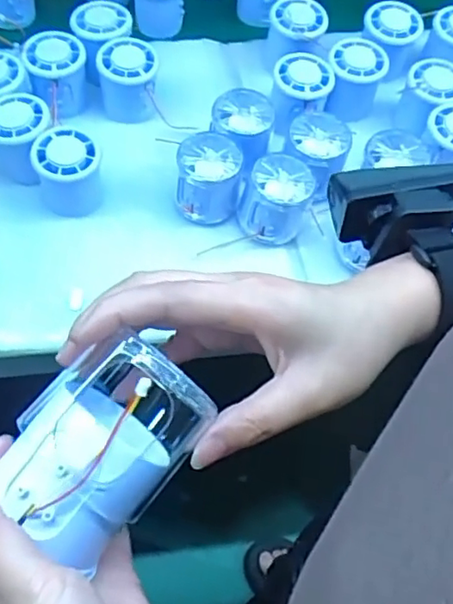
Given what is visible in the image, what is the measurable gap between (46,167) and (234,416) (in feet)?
1.088

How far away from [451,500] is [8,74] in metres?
0.504

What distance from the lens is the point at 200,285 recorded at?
0.741 feet

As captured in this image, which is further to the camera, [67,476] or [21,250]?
[21,250]

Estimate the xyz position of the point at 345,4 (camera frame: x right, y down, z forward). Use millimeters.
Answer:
(168, -420, 864)

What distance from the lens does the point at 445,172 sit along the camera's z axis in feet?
0.965

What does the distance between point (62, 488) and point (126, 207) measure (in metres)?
0.355

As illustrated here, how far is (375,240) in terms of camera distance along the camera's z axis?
294mm

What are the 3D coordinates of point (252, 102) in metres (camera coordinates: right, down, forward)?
(0.023, -0.175, 0.536)

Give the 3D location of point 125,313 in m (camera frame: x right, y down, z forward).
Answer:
(-0.037, 0.004, 0.221)

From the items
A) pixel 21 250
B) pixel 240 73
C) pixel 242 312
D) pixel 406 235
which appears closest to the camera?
pixel 242 312

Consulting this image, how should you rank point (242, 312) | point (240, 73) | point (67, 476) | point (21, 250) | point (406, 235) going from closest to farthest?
point (67, 476) → point (242, 312) → point (406, 235) → point (21, 250) → point (240, 73)

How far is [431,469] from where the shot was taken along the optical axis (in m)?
0.166

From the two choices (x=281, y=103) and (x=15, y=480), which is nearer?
(x=15, y=480)

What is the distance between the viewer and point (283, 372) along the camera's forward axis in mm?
239

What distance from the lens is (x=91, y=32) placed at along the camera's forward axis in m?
0.557

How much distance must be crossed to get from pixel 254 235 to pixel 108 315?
12.30 inches

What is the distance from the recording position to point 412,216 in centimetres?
27.9

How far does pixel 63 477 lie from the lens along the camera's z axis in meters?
0.205

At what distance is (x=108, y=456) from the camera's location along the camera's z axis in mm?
209

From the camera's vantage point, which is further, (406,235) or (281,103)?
(281,103)

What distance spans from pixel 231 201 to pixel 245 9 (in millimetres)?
249

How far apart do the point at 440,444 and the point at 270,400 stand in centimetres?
7.3
